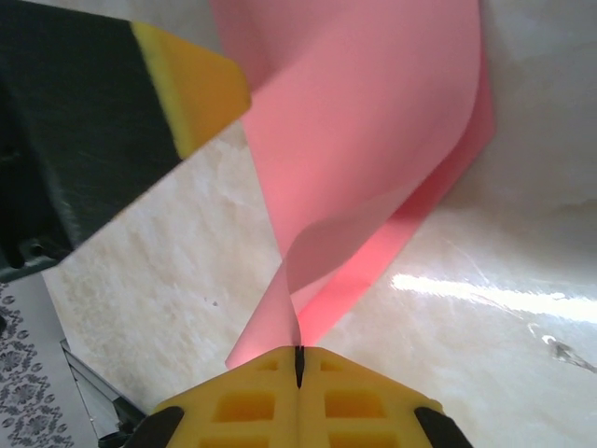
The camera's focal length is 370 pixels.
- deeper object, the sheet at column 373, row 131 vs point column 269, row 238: Point column 269, row 238
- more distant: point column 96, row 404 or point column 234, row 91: Point column 96, row 404
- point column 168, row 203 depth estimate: 22.8 cm
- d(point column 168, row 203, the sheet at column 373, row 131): 15.0 cm
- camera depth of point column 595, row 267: 9.5 cm
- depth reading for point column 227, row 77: 11.3 cm
